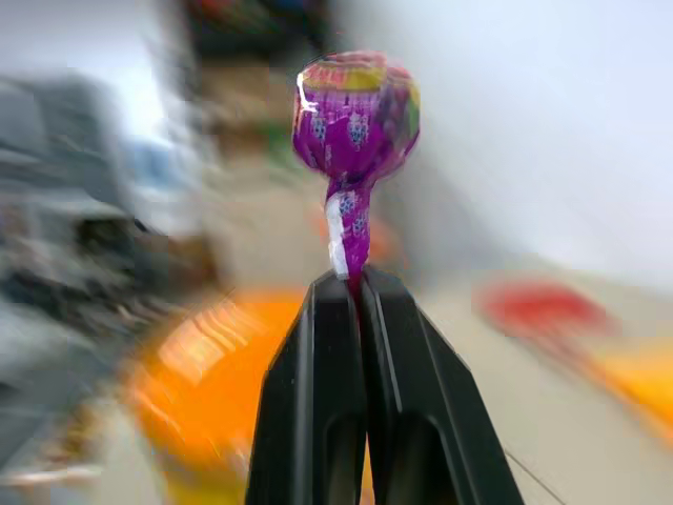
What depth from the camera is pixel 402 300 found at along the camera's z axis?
3.11 inches

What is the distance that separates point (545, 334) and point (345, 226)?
0.562 m

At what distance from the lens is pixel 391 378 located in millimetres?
63

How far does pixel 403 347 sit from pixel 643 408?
0.466 m

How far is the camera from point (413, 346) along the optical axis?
0.068m

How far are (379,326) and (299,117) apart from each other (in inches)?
2.17

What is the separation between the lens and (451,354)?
68 millimetres

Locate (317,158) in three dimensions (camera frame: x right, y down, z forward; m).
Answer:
(-0.003, -0.022, 0.097)

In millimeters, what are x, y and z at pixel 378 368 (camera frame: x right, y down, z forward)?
(8, 19, 66)

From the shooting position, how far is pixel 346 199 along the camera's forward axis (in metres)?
0.098

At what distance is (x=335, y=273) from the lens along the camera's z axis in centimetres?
9.9

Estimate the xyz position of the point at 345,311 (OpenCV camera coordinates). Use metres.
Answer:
(0.003, 0.011, 0.076)

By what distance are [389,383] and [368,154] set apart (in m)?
0.053

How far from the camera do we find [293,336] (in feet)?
0.239

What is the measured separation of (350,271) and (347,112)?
1.43 inches

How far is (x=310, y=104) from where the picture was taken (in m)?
0.097

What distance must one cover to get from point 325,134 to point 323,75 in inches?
0.65

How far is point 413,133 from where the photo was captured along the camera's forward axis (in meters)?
0.102
